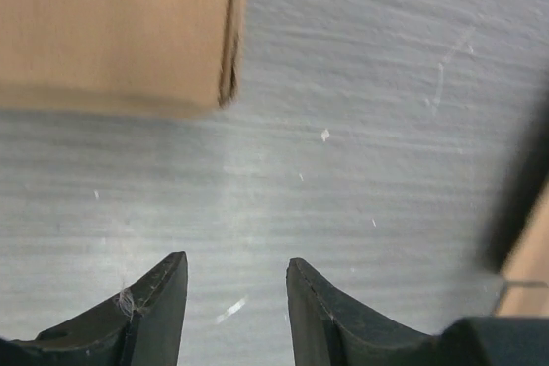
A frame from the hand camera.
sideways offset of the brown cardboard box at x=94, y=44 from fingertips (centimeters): 4.2 left
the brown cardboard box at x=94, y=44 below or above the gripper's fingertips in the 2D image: above
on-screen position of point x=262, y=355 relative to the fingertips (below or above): below
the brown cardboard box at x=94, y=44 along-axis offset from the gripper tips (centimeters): 3.2
